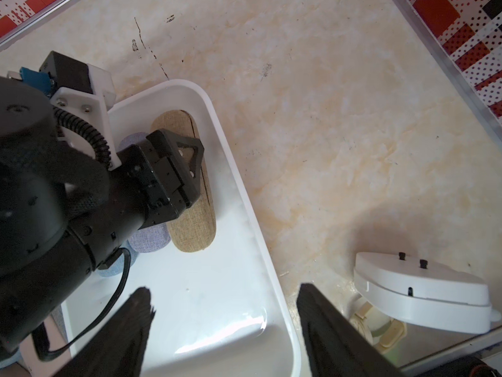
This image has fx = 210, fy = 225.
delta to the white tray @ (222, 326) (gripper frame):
0.0 inches left, 7.9 inches down and 4.5 inches forward
